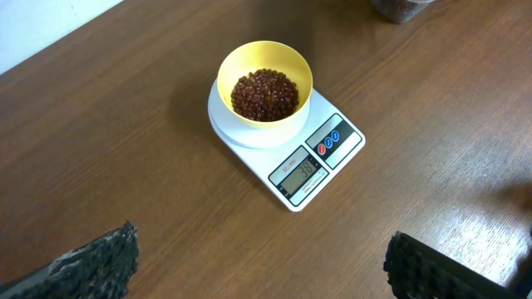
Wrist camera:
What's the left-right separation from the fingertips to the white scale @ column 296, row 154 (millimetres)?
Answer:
41 millimetres right.
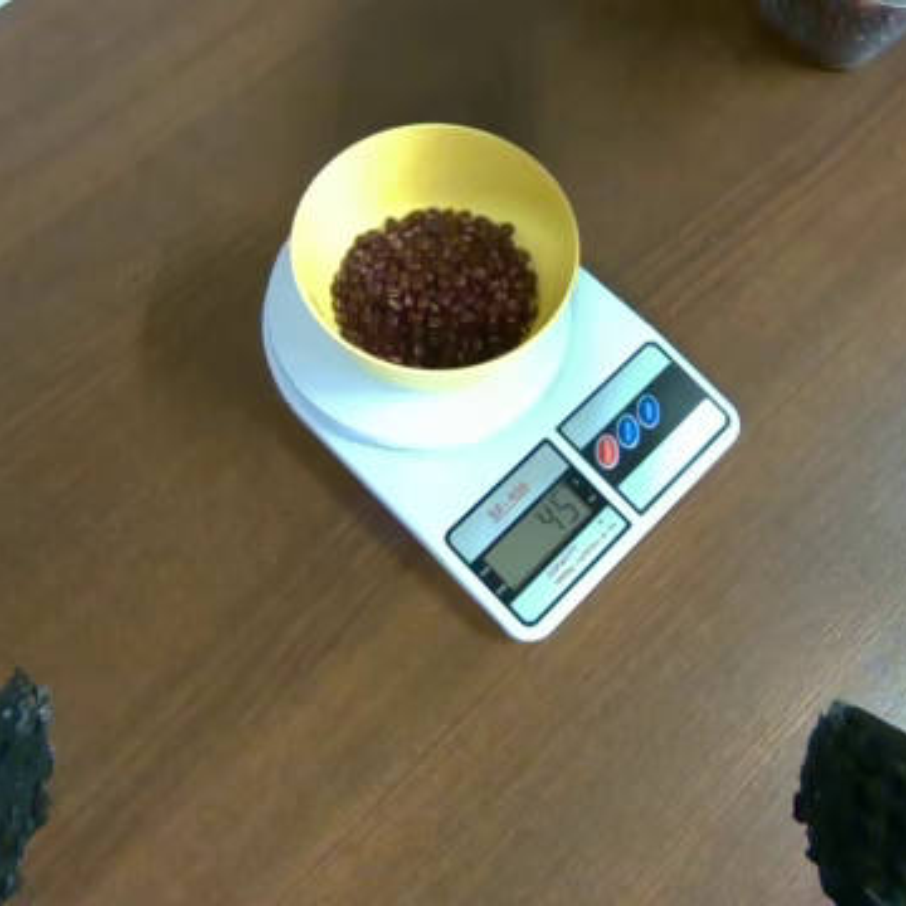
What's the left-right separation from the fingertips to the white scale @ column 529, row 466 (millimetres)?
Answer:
41 millimetres right.
